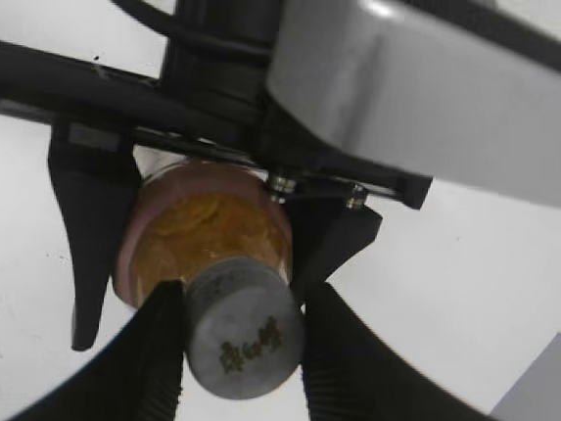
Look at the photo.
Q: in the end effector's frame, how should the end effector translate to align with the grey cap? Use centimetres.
0.1 cm left and 1.2 cm up

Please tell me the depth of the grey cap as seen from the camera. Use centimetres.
10.2 cm

